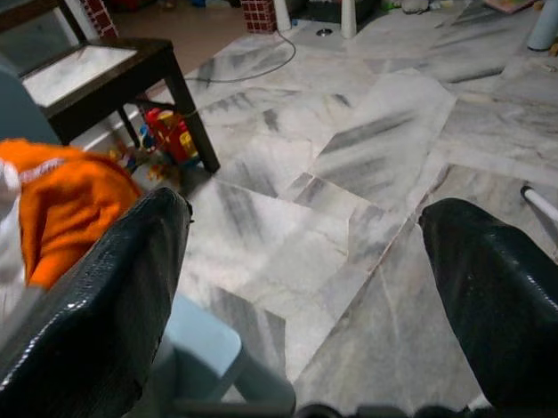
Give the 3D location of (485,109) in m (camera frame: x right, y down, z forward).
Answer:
(0.661, -0.318, 1.118)

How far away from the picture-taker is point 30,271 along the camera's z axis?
0.22 metres

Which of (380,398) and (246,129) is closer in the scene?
(380,398)

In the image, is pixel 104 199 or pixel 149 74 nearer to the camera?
pixel 104 199

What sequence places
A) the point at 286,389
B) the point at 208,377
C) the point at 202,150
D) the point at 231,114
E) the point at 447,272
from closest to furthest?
the point at 447,272 < the point at 208,377 < the point at 286,389 < the point at 202,150 < the point at 231,114

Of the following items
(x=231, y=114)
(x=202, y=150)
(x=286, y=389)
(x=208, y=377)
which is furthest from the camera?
(x=231, y=114)

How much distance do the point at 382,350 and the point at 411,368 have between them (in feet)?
0.20

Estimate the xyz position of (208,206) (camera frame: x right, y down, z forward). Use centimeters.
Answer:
(-20.9, -0.9, 105.8)

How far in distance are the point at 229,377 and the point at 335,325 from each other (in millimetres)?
369

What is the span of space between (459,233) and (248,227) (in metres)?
0.91

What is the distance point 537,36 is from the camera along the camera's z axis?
1.25 meters

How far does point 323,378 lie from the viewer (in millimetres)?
712

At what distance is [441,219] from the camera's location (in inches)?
3.64

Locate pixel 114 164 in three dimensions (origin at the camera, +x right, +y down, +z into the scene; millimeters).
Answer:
(-136, -38, 292)

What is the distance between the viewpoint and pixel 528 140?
100.3 cm

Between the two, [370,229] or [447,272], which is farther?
[370,229]

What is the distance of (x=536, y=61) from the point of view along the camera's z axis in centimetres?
123.2

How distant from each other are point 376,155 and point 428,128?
202 millimetres

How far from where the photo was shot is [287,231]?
95.2 cm

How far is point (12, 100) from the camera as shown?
421 mm

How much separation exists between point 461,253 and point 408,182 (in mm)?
961

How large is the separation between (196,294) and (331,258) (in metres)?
0.35

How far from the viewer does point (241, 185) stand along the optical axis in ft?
3.58
